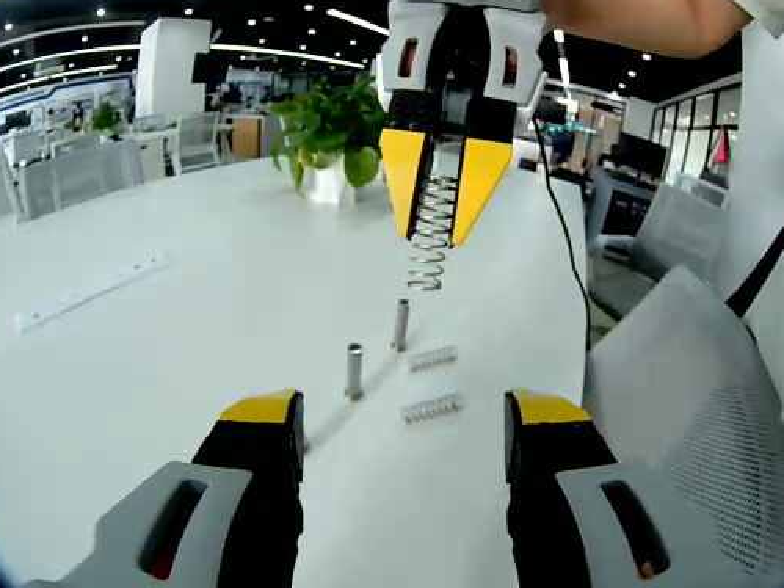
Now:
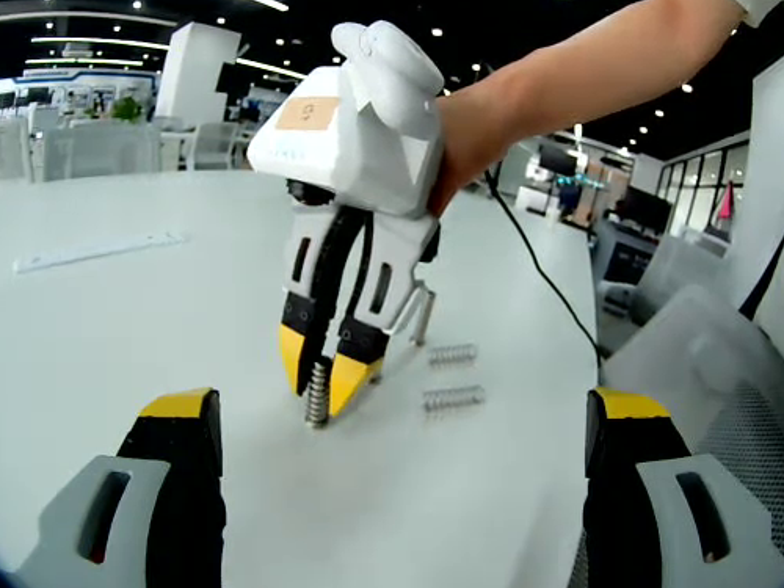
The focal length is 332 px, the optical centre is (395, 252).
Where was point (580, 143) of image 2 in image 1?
[569, 89]
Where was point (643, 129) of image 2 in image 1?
[632, 73]
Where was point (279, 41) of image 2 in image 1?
[251, 21]
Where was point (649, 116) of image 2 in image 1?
[637, 60]
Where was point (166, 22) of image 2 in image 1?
[134, 22]
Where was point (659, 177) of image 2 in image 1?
[652, 120]
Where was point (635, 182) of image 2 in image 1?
[628, 127]
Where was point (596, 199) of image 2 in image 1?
[590, 145]
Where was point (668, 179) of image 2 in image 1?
[661, 121]
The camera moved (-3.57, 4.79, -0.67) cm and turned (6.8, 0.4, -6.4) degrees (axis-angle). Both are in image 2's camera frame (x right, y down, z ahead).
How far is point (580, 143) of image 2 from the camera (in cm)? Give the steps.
Same point in image 1: (569, 89)
Lens distortion: too large to triangulate
Depth by eye ~ 549.4 cm
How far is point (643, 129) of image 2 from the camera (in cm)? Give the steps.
Same point in image 1: (632, 73)
Lens distortion: too large to triangulate
Depth by eye ~ 458.7 cm
